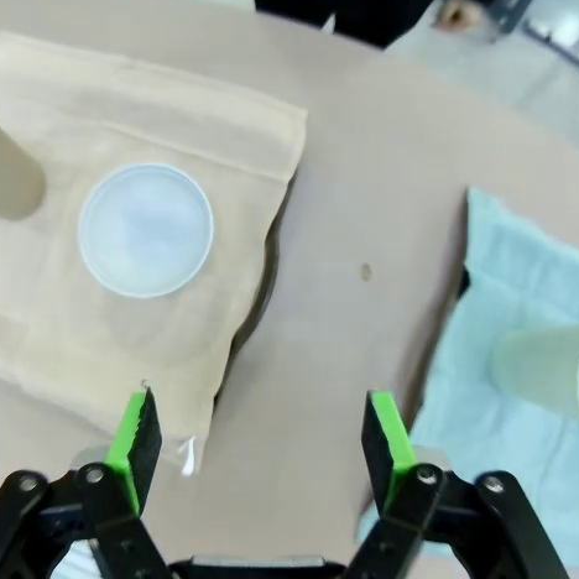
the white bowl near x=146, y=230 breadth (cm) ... 12.3
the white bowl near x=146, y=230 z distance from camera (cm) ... 39.9
